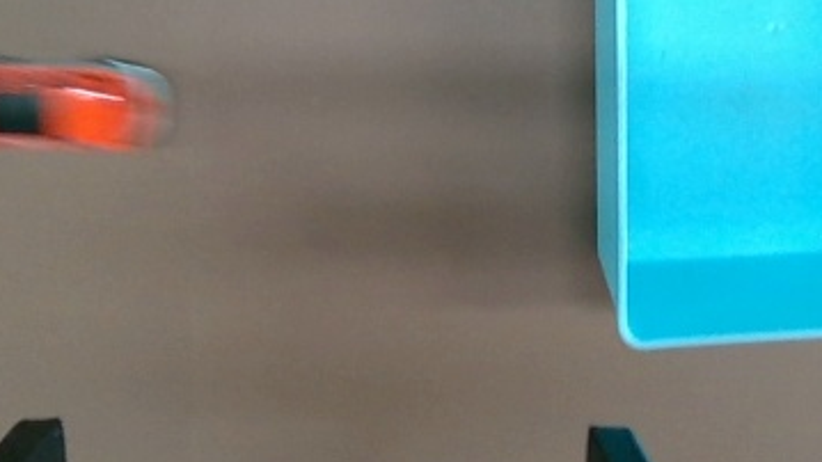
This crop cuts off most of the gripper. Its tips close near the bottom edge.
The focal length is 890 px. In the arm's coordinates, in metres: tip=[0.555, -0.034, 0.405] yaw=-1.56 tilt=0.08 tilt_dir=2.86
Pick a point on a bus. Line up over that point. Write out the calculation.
Bus: at (42, 106)
Where the gripper would land: (384, 97)
Error right in the picture ≈ -0.210 m
Error up in the picture ≈ 0.001 m
Picture right, in the arm's axes = (cos(yaw), sin(yaw)) = (cos(-1.56), sin(-1.56)) = (0.011, -1.000)
Picture up, in the arm's axes = (-sin(yaw), cos(yaw)) = (1.000, 0.011)
Move = error right × picture right + error up × picture up = -0.210 × (0.011, -1.000) + 0.001 × (1.000, 0.011) = (-0.001, 0.210) m
Goal = tip + move = (0.555, -0.034) + (-0.001, 0.210) = (0.554, 0.176) m
Distance to move = √((-0.001)² + 0.210²) = 0.210 m
Already lined up (within 0.02 m)? 0.210 ≥ 0.02, so no
